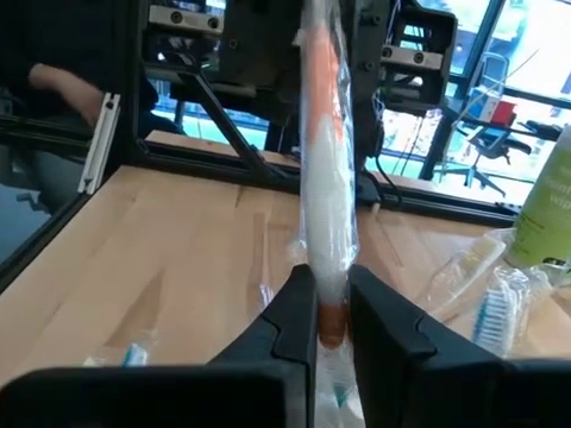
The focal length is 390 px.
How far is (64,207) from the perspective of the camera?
1.554 ft

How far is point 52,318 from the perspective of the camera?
0.326 metres

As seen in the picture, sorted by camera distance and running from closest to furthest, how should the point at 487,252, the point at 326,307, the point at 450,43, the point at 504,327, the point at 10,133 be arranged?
the point at 326,307 → the point at 504,327 → the point at 450,43 → the point at 487,252 → the point at 10,133

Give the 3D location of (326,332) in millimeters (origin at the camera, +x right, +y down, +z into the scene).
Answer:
(10, 30, 97)

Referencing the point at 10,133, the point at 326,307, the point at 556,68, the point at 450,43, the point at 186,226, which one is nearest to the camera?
the point at 326,307

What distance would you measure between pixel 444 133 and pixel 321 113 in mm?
2934

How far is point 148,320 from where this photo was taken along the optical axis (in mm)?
343

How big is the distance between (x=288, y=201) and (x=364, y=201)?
5.07 inches

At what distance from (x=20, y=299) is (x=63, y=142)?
0.350m

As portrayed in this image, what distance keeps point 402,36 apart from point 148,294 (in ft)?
1.008

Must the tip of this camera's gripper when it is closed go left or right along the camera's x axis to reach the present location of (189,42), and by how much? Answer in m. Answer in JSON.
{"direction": "left", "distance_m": 0.069}

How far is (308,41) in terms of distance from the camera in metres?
0.136

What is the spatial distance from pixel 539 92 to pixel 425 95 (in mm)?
4016

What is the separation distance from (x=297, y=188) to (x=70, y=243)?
0.337m

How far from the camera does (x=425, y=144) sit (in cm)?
292.8

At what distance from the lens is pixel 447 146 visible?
2.829 meters

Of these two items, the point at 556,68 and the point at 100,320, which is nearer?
the point at 100,320

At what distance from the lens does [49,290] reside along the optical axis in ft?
1.154

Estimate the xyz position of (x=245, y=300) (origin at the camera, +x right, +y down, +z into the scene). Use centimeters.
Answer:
(-4.0, 8.7, 39.1)

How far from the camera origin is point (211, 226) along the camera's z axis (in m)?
0.499

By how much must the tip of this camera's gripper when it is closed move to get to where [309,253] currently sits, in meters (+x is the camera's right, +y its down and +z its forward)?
(-0.007, -0.007, -0.003)

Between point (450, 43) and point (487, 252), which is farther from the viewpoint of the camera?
point (487, 252)

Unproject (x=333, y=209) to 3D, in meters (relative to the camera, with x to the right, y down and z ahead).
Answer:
(0.014, -0.001, 0.108)

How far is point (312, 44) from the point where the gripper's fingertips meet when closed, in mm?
82

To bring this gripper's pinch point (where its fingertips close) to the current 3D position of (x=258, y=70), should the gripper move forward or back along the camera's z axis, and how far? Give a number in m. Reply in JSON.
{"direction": "forward", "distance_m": 0.104}

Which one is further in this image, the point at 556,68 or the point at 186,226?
the point at 556,68

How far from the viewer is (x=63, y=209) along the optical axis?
18.35 inches
